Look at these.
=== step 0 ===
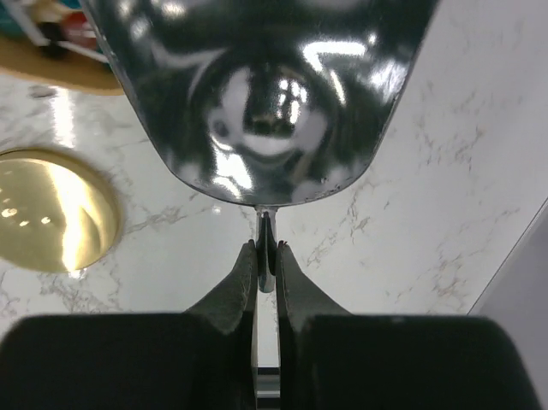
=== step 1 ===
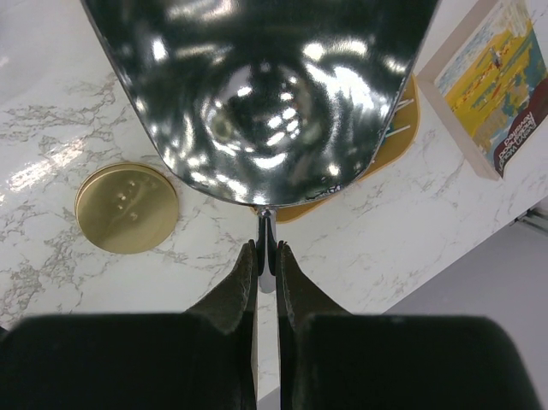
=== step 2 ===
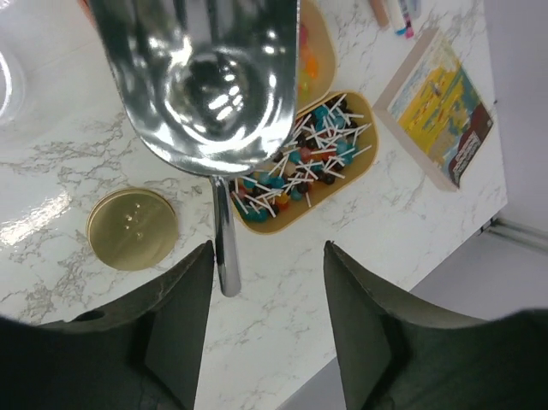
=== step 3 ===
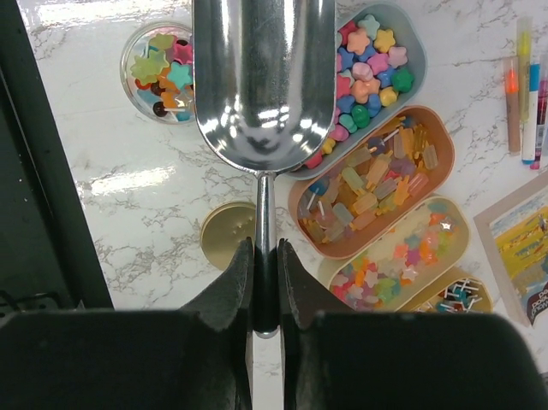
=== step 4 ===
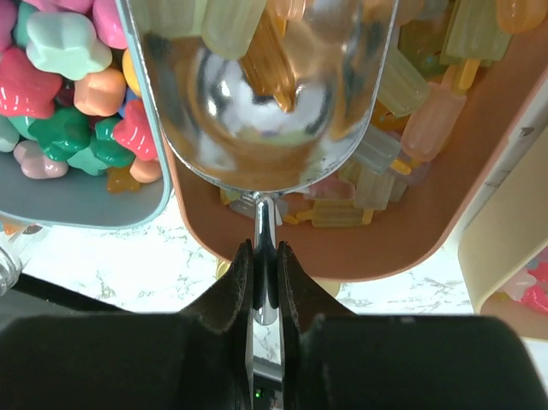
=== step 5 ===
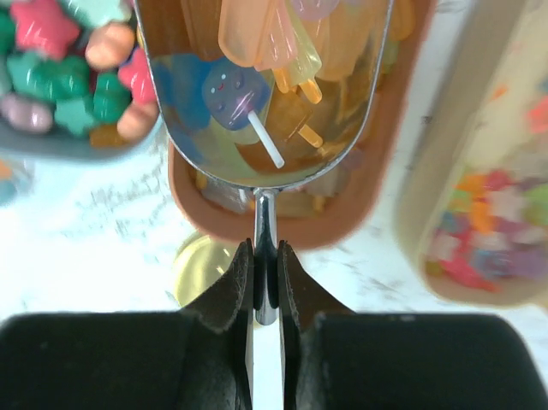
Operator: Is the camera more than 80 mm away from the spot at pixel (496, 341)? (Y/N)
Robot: N
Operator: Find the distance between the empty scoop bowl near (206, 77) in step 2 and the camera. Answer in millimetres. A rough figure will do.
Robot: 109
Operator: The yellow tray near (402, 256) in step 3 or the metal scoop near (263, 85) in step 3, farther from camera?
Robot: yellow tray
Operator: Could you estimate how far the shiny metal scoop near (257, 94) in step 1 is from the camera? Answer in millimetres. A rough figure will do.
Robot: 90
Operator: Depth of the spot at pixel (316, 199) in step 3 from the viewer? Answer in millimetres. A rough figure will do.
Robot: 373
